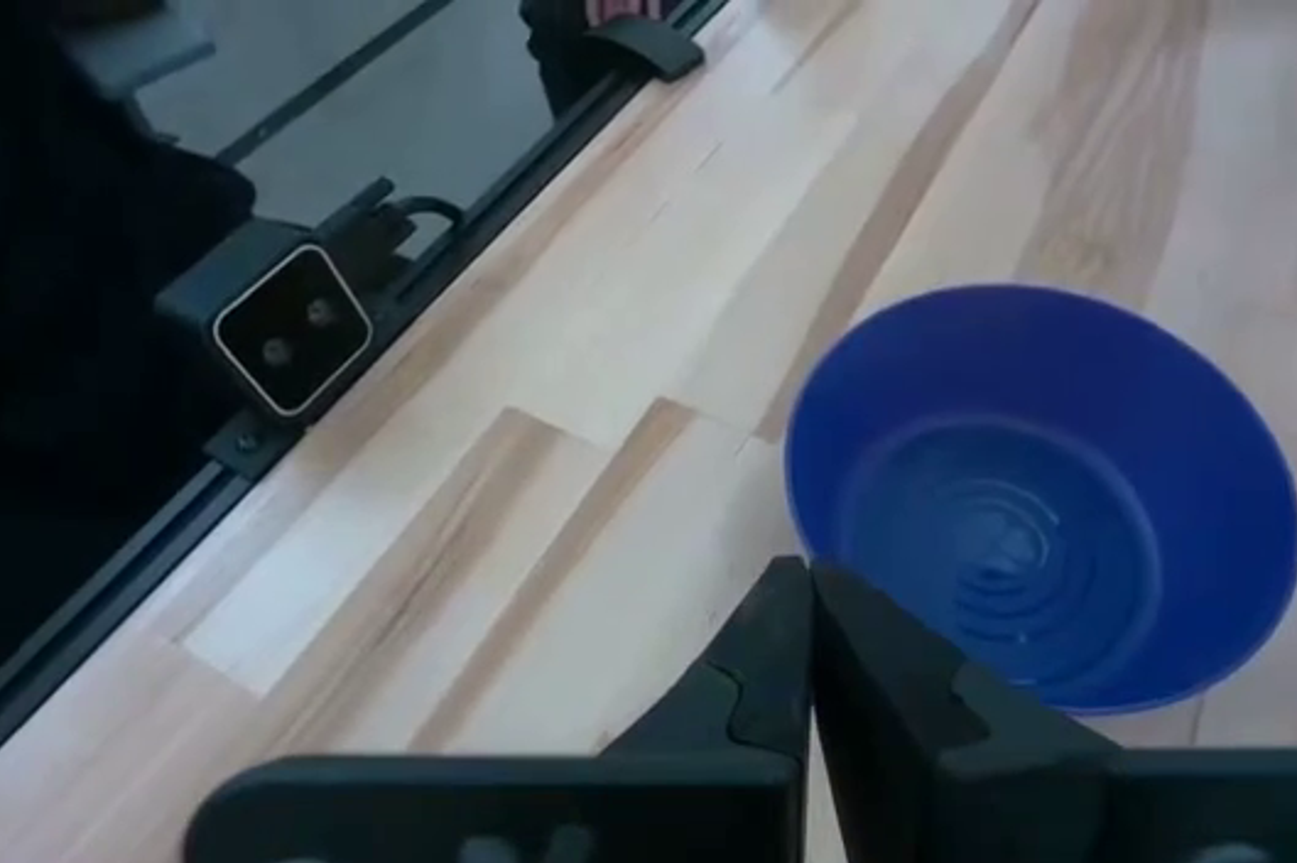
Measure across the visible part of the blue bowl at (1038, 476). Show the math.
Real size: about 11.8 cm
Edges: (837, 343), (1274, 629)
Size in pixels = sqrt((1274 - 837)^2 + (629 - 343)^2) = 522 px
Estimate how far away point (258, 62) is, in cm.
195.8
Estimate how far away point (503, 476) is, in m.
0.25
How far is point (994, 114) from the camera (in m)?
0.34
